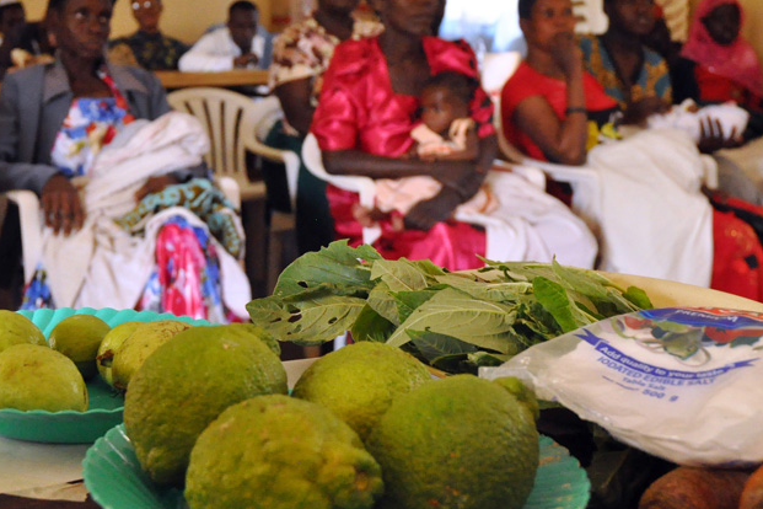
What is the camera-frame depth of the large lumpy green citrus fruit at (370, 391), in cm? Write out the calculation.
Edge pixels: (292, 395), (431, 376)
Physical size across the view ≈ 9.4 cm
Size in pixels = √((431 - 292)² + (395 - 376)²) = 140 px
Focal length ≈ 920 px
Distance = focal length × physical size / size in pixels = 920 × 9.4 / 140 = 61.8 cm
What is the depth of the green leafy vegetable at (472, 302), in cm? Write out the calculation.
Edge pixels: (286, 266), (650, 307)
Physical size across the view ≈ 32.6 cm
Size in pixels = √((650 - 286)² + (307 - 266)²) = 366 px
Distance = focal length × physical size / size in pixels = 920 × 32.6 / 366 = 81.9 cm
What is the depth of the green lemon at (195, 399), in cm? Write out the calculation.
Edge pixels: (137, 459), (268, 345)
Physical size across the view ≈ 11.0 cm
Size in pixels = √((268 - 137)² + (459 - 345)²) = 174 px
Distance = focal length × physical size / size in pixels = 920 × 11.0 / 174 = 58.2 cm
